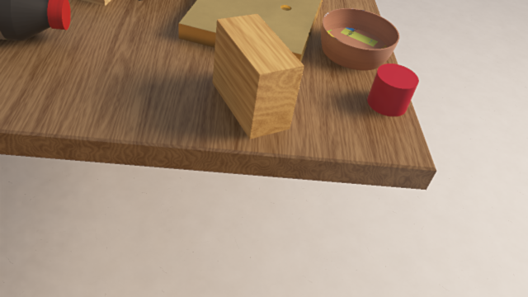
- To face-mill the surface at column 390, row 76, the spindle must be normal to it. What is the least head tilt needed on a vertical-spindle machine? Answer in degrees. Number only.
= 0
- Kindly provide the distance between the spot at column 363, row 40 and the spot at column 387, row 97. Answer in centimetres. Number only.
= 12
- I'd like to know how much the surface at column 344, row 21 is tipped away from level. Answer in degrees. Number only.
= 79
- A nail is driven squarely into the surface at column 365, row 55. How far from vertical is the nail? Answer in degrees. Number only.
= 84
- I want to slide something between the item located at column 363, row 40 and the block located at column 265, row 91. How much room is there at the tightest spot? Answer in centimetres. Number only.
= 9
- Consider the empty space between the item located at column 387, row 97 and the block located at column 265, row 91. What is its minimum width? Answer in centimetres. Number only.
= 9
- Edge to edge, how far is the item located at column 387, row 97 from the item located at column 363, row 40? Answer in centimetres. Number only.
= 3
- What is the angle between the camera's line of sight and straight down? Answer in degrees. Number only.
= 46
